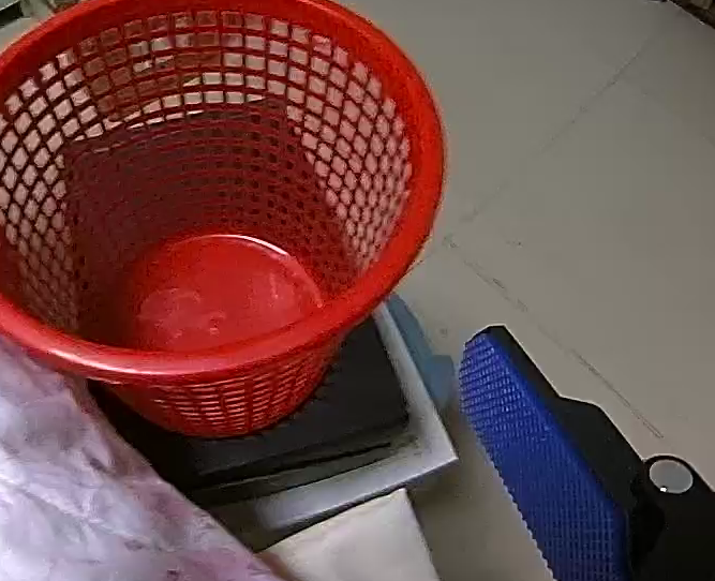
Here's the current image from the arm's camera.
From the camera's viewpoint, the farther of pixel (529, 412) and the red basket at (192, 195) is the red basket at (192, 195).
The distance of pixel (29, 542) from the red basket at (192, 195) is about 27.5 centimetres.
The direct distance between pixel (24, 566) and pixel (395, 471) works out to 33.8 centimetres.
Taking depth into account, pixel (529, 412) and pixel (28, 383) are 16.0 centimetres apart.
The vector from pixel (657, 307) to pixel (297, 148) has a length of 82.9 centimetres.
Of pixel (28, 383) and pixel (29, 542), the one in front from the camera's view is pixel (29, 542).
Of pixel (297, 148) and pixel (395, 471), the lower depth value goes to pixel (297, 148).
